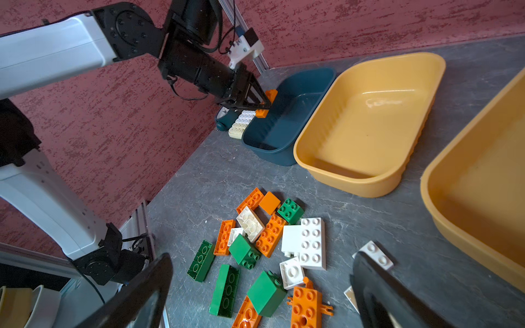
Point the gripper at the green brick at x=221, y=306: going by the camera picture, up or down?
down
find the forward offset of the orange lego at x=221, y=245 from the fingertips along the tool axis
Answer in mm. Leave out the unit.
197
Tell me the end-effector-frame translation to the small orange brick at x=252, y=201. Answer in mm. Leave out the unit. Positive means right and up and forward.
(-17, -158, 252)
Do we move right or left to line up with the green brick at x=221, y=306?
left
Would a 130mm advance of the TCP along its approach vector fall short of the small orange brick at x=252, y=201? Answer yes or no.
Yes.
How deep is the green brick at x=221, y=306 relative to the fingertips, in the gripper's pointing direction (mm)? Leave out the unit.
96
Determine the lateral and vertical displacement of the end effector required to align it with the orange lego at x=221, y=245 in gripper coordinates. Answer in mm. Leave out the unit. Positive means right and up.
(-77, -218)
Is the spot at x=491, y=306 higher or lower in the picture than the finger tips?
Lower.
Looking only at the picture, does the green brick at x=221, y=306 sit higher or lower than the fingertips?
Lower.
